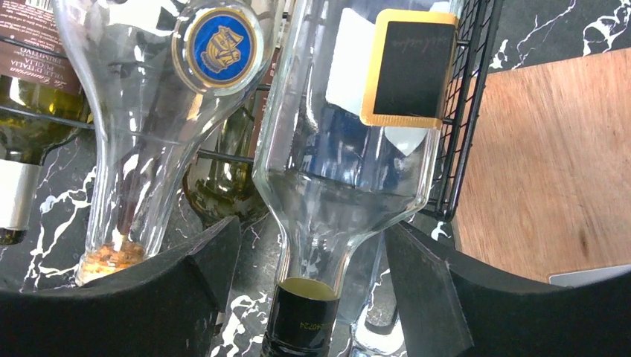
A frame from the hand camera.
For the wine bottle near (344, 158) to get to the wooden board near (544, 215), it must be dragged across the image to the right.
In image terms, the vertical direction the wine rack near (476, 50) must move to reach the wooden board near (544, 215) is down.
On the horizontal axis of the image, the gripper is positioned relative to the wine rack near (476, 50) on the left.
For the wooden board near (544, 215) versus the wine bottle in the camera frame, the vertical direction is down.
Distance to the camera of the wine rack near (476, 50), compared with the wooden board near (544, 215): closer.
